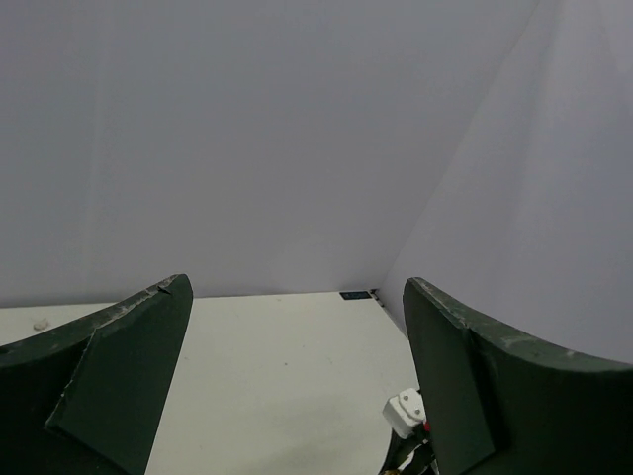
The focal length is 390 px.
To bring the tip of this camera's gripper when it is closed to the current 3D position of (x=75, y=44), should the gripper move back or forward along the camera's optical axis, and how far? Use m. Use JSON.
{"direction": "forward", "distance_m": 0.381}

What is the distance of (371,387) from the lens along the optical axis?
855 mm

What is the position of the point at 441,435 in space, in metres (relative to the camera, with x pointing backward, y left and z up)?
(-0.107, -0.037, -0.054)

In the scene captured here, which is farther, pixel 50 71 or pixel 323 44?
pixel 323 44

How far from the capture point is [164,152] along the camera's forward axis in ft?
2.219

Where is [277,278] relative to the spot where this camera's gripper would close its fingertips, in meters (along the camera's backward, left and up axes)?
(-0.842, 0.075, -0.078)

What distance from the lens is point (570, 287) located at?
2.522 ft

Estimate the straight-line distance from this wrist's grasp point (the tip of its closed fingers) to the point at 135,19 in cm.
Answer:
56.5

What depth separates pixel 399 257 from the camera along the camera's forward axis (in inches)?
45.77

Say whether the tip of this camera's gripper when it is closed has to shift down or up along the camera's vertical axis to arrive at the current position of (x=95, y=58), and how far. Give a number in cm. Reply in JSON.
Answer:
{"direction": "up", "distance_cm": 27.8}

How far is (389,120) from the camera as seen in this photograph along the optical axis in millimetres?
847

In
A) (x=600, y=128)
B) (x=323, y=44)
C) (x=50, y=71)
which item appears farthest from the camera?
(x=600, y=128)

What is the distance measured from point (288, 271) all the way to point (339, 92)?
45.2cm

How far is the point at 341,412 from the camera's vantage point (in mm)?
773

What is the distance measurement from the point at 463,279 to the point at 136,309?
38.30 inches

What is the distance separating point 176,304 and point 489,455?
105mm

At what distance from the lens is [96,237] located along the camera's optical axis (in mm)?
711

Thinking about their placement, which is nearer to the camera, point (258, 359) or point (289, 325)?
point (258, 359)

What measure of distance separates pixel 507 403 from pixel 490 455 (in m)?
0.016

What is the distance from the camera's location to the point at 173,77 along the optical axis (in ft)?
2.002

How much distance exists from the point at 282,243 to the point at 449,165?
485mm

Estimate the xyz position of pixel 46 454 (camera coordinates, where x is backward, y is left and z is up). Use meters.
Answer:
(-0.074, 0.051, -0.041)

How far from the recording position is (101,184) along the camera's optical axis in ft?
2.166

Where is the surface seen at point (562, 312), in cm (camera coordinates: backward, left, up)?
(-78.1, -51.4, -14.4)

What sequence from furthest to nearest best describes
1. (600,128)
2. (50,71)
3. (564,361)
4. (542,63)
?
(542,63)
(600,128)
(50,71)
(564,361)

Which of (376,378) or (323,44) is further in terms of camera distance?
(376,378)

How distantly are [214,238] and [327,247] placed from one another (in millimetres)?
308
